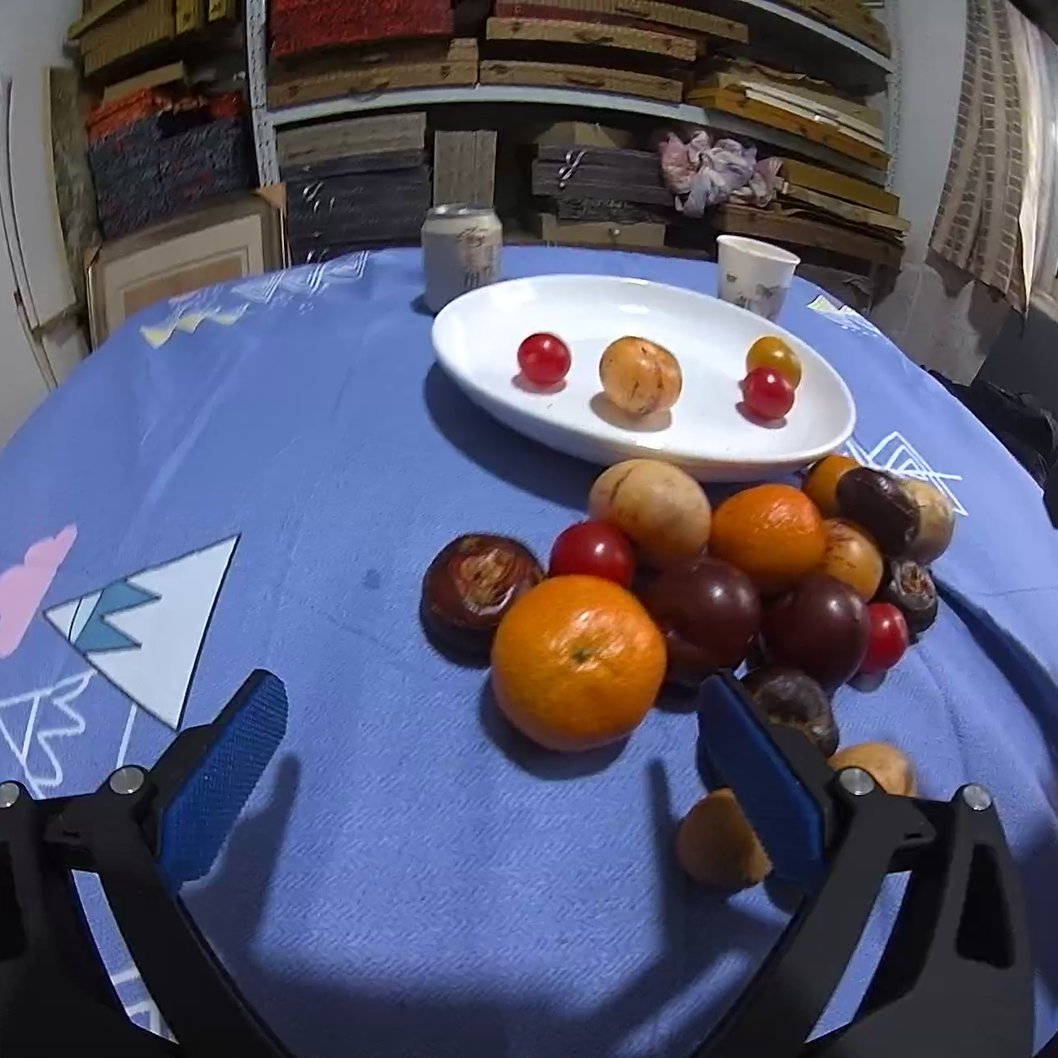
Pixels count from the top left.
the orange at column 576, row 648 measured width: 4.4 centimetres
front-most of the orange at column 576, row 648, the can: The orange
